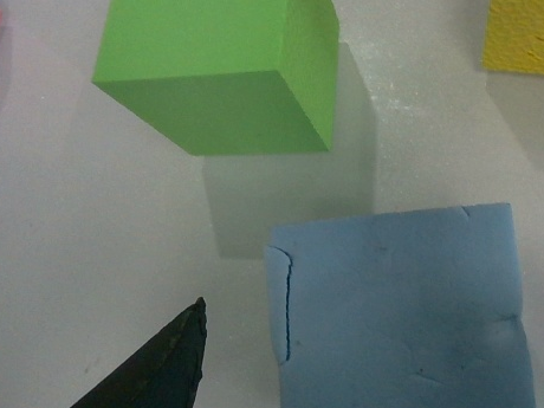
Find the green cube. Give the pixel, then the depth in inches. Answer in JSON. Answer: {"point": [219, 33], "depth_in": 5.5}
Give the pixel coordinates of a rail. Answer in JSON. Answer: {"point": null}
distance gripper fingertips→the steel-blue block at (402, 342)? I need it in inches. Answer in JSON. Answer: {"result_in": 0.4}
